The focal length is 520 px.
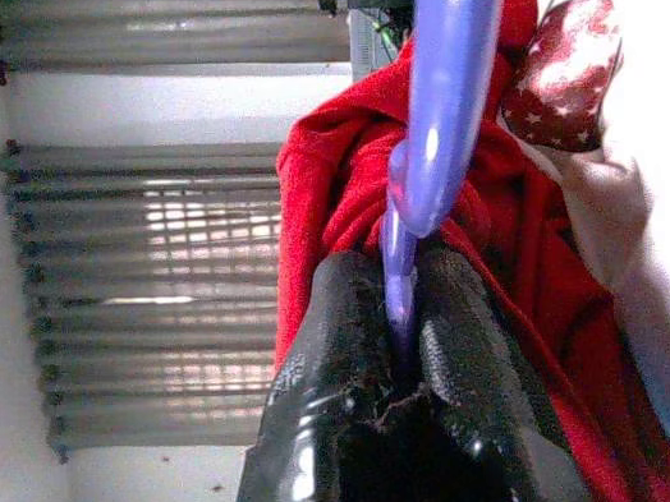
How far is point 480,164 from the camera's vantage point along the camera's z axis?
0.14 meters

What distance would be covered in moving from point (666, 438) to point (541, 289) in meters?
0.04

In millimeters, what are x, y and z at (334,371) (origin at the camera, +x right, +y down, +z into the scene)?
(0, 14, 62)

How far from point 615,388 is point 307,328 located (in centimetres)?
7.1

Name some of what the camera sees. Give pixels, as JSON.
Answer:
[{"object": "purple hanger", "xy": [441, 88]}]

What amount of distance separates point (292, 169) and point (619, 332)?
0.08 metres

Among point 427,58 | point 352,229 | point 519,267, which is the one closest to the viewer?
point 427,58

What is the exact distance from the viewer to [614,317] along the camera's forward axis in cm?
11.4

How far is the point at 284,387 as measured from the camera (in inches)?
2.51

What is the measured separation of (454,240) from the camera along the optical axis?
8.9cm

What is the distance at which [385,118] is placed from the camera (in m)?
0.12

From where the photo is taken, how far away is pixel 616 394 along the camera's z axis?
0.330 feet

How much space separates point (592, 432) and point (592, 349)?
28 mm

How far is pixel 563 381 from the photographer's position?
0.09m

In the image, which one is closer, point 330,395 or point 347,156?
point 330,395

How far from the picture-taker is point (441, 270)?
76 mm

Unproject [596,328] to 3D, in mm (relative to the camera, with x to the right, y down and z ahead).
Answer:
(58, 17, 112)

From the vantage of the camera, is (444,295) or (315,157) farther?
(315,157)
